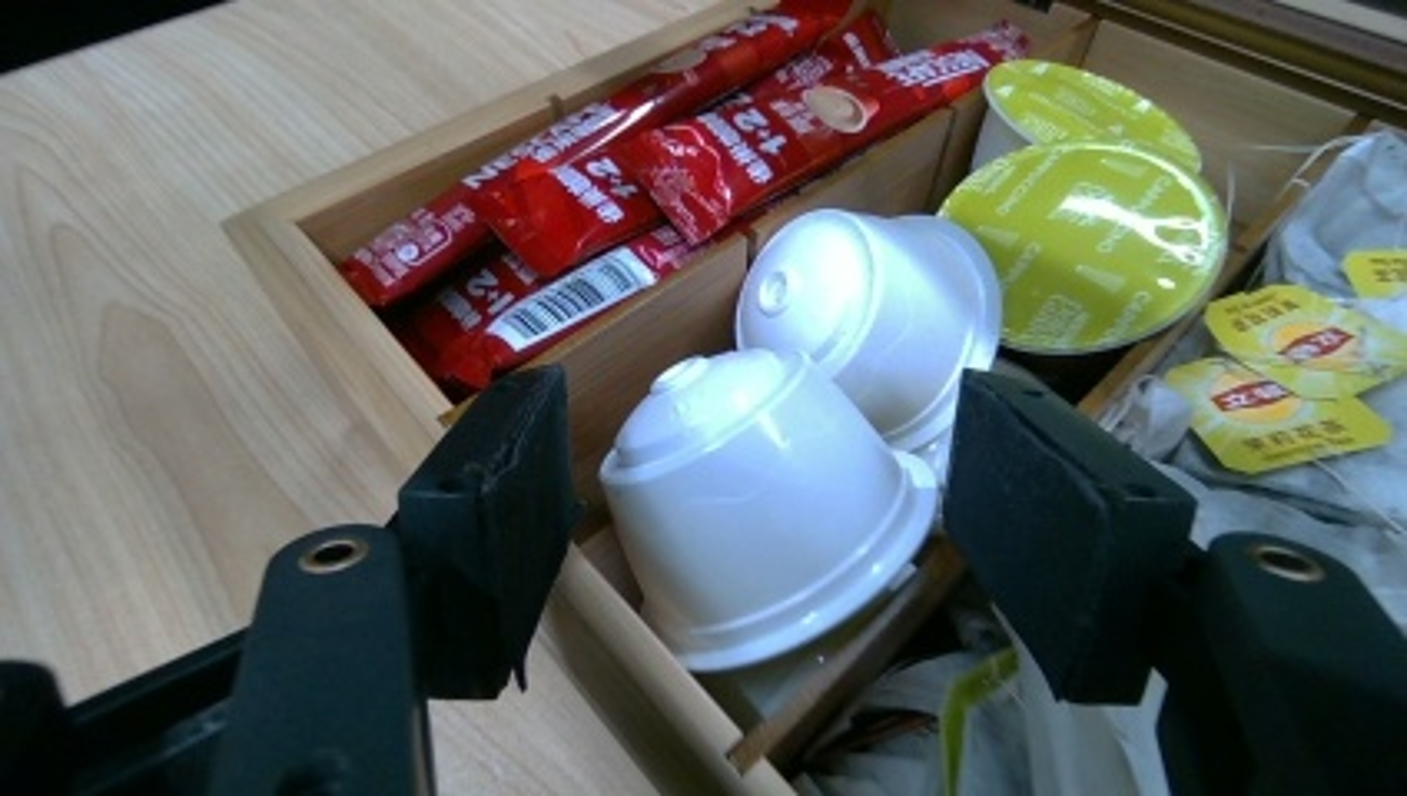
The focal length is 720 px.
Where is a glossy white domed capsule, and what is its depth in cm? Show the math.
Location: (764, 499)
Opposite edges: (658, 381), (849, 620)
Span in pixels = √((849 - 658)² + (620 - 381)²) = 306 px
Physical span ≈ 3.9 cm
Depth = focal length · physical span / span in pixels = 720 · 3.9 / 306 = 9.2 cm
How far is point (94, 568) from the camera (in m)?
0.183
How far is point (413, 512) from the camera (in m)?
0.069
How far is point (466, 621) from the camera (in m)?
0.071
